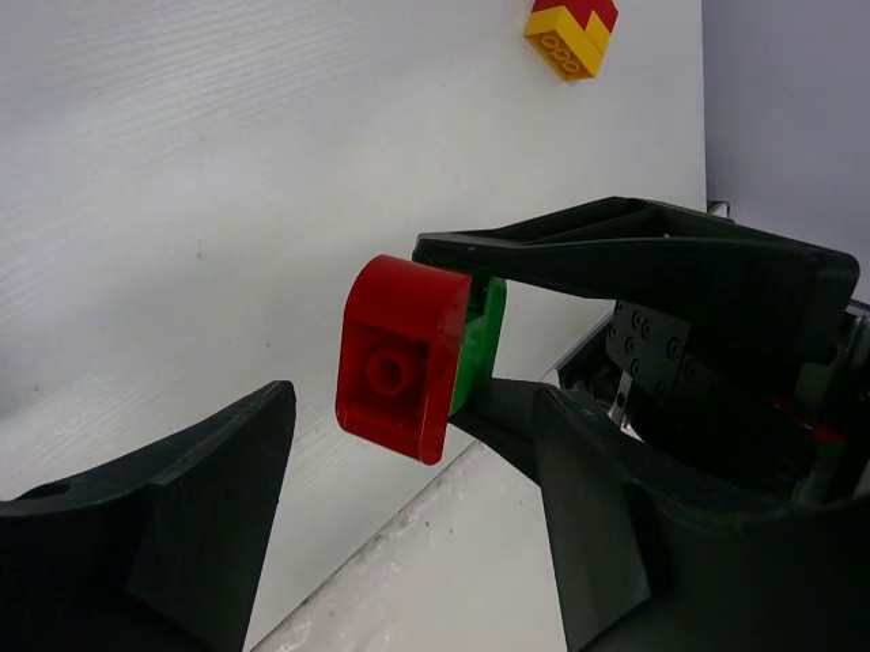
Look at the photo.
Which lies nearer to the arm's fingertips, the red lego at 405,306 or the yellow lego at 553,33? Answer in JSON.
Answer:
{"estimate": "red lego"}
